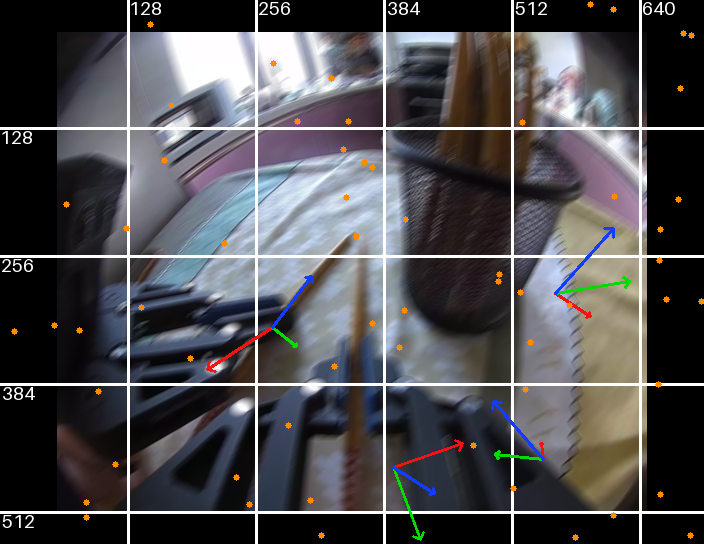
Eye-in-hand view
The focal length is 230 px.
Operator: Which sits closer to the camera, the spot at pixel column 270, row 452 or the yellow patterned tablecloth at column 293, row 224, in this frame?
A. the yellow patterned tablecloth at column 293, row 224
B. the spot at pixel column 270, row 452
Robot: B.
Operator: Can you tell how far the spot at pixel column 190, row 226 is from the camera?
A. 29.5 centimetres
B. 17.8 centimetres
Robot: A.
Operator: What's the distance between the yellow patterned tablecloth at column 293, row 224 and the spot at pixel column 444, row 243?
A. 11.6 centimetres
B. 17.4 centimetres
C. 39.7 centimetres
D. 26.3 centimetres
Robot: B.
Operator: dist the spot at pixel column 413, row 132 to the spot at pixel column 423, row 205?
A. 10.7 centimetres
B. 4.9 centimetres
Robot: B.
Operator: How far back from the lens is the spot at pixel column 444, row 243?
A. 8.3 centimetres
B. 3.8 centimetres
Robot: A.
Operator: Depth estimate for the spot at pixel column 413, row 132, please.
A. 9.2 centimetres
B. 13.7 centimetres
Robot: A.
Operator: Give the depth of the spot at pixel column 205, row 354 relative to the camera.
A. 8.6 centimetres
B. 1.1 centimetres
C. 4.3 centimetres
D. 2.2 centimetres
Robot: A.
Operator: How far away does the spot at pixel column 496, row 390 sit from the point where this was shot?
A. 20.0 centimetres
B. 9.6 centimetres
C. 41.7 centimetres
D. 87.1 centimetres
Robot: B.
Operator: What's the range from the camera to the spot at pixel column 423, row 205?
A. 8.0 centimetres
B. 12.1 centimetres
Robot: A.
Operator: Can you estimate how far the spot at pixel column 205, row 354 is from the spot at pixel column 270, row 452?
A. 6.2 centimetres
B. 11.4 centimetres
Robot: A.
